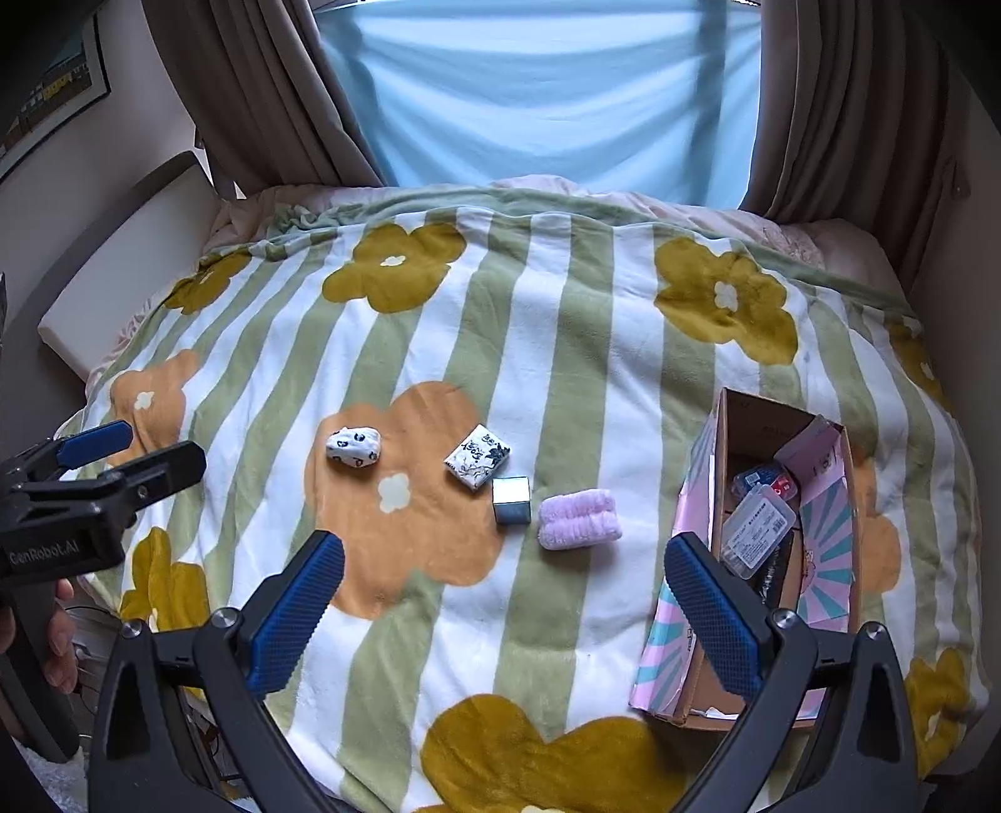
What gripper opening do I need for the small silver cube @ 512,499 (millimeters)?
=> about 38 millimeters
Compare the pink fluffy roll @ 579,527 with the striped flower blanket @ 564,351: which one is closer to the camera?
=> the pink fluffy roll
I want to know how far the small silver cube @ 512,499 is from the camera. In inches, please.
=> about 14.9 inches
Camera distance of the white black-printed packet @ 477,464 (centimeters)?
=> about 42.3 centimeters
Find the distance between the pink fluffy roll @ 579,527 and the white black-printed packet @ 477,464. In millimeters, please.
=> about 135 millimeters
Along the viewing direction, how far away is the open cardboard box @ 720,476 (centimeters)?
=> about 29.2 centimeters
